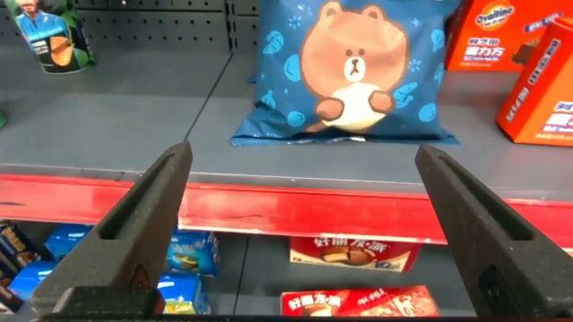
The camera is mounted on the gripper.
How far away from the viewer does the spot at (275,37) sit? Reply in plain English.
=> About 9.4in.
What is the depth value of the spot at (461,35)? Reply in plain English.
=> The camera is 15.3in from the spot at (461,35).
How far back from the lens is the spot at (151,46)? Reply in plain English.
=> It's roughly 19.3in from the lens.
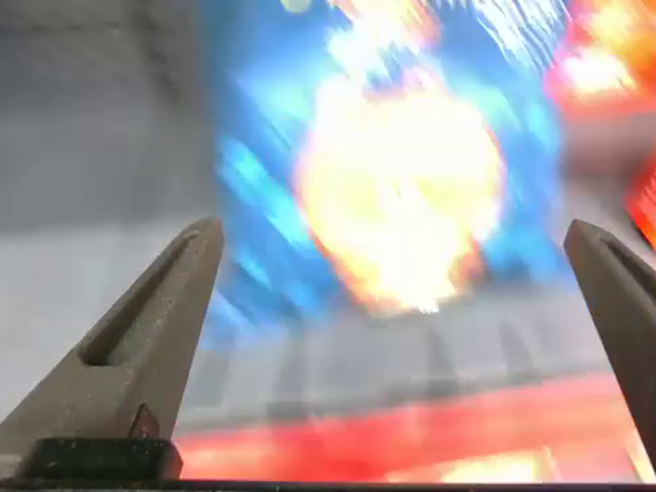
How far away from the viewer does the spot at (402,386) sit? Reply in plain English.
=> About 8.4in.
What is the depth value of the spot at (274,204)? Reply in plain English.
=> The camera is 7.5in from the spot at (274,204).
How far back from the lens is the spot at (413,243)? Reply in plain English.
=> It's roughly 7.9in from the lens.
